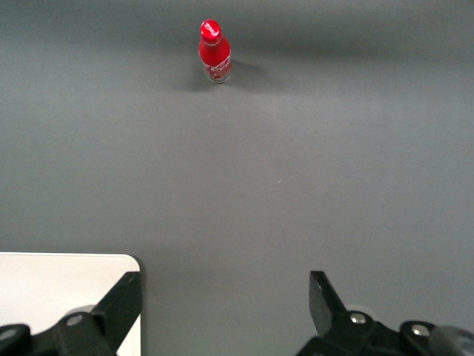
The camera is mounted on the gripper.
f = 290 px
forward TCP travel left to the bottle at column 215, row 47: 30.2 cm
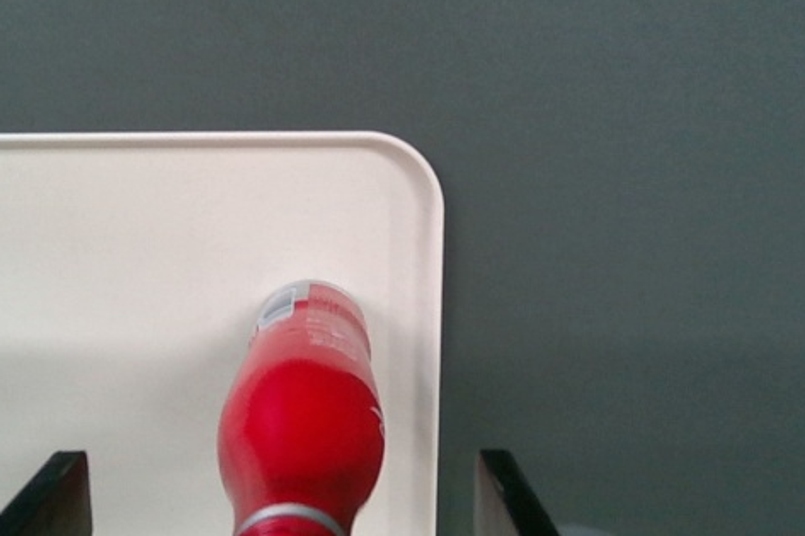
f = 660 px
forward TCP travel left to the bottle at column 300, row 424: 2.2 cm
